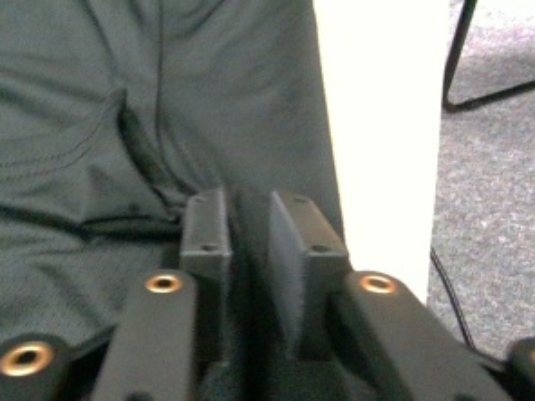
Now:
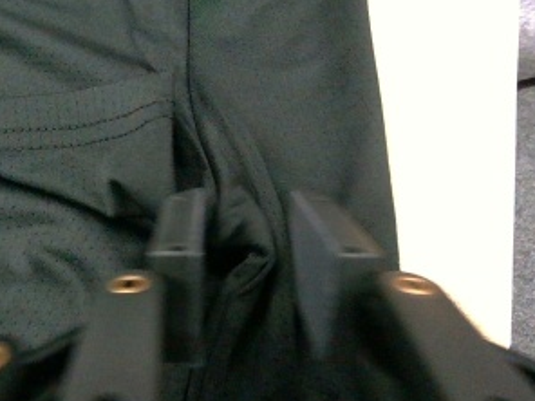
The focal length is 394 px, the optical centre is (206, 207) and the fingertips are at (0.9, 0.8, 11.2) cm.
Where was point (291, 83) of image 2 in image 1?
[250, 108]
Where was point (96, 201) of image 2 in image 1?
[82, 218]
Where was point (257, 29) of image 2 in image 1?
[218, 66]
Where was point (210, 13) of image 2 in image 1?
[178, 55]
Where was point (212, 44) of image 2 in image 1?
[179, 81]
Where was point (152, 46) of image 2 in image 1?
[128, 87]
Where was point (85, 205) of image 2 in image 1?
[71, 223]
